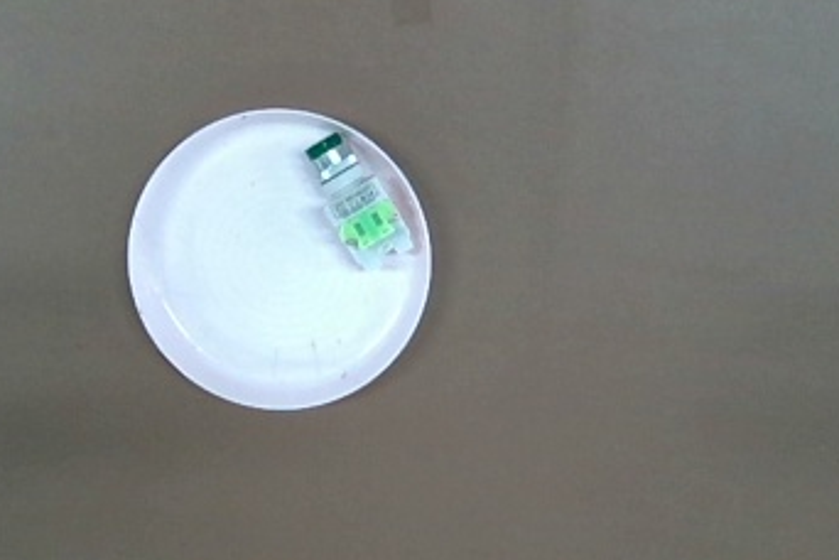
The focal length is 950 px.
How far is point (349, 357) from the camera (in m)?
0.600
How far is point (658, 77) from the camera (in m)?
0.577
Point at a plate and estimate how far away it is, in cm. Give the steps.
Pixel: (253, 298)
Endpoints: (128, 259), (430, 259)
Span in pixels = 430 - 128 = 302 px
Actual span: about 18.6 cm
Depth = focal length * actual span / span in pixels = 950 * 18.6 / 302 = 58.5 cm
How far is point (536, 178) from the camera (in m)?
0.587
